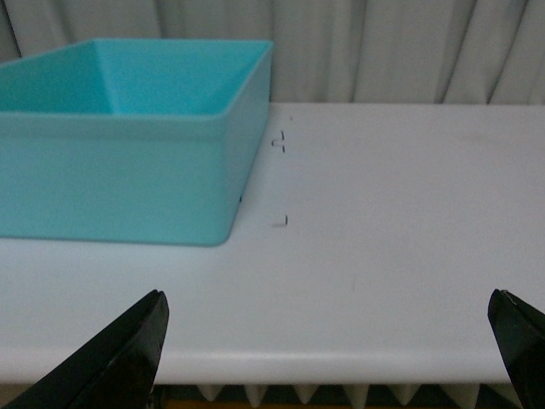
The estimated depth of point (x=441, y=14) from the camera is 21.1 in.
Seen from the camera, point (x=195, y=189) lies at a depth of 11.9 in.
Point (x=322, y=57) and point (x=504, y=130) are 11.0 in apart.
In the real scene, point (x=265, y=243) and point (x=441, y=14) are separated by 16.6 in, point to point.
